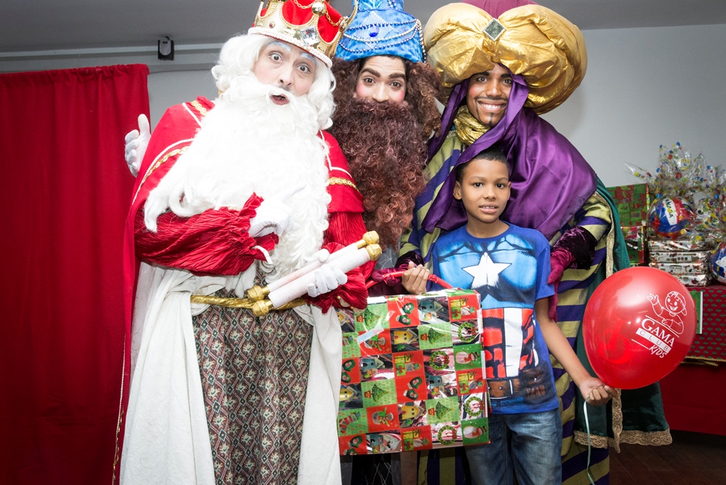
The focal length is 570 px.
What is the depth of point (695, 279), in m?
4.05
